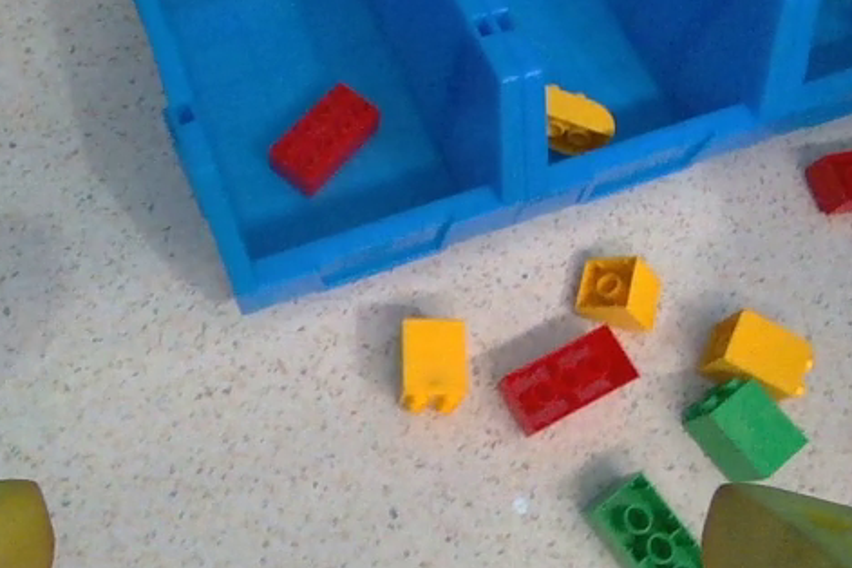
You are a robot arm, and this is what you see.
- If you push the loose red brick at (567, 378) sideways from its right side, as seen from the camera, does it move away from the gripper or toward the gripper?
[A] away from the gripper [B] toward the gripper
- [B] toward the gripper
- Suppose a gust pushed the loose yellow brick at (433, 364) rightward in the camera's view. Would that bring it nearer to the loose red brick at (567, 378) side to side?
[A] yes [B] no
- [A] yes
